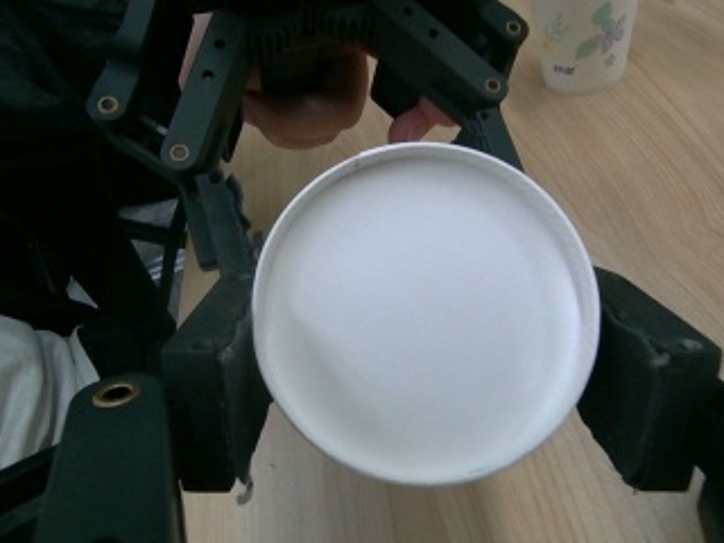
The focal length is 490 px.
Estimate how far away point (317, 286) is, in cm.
8.1
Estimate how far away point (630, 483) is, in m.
0.07
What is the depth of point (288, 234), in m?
0.08
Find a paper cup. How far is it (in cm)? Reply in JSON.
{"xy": [426, 308], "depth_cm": 8.0}
